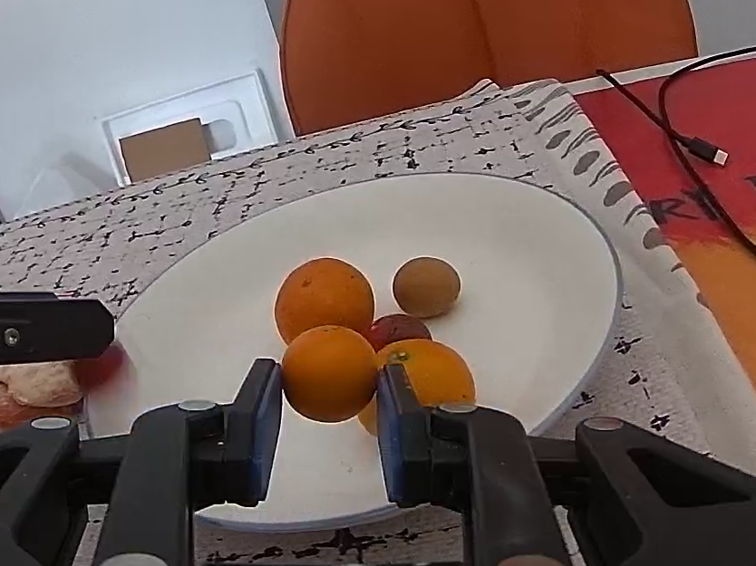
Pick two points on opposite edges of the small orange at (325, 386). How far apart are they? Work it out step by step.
Actual span: about 2.0 cm
Edges: (320, 421), (336, 326)
Apparent span = sqrt((336 - 320)^2 + (421 - 326)^2) = 96 px
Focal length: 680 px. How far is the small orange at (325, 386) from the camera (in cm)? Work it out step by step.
Distance = focal length * actual span / apparent span = 680 * 2.0 / 96 = 14.2 cm
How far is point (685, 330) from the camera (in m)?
0.221
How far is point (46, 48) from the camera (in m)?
1.722
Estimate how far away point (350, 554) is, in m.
0.194
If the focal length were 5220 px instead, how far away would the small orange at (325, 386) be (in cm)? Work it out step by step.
Distance = focal length * actual span / apparent span = 5220 * 2.0 / 96 = 108.8 cm
